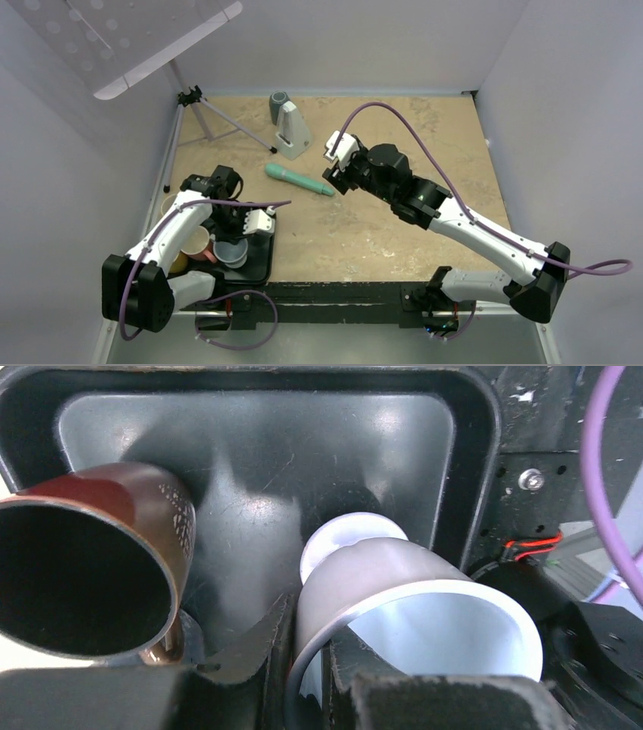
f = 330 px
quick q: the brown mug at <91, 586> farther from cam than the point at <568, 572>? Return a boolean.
false
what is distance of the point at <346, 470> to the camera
approx. 19.1 centimetres
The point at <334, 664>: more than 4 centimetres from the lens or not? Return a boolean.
true
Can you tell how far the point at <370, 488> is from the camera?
approx. 19.8 centimetres
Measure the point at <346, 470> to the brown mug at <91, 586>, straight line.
approx. 14.0 centimetres
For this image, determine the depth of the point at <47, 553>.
approx. 12.9 centimetres
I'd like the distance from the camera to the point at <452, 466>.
approx. 19.6 centimetres
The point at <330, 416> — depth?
approx. 17.4 centimetres
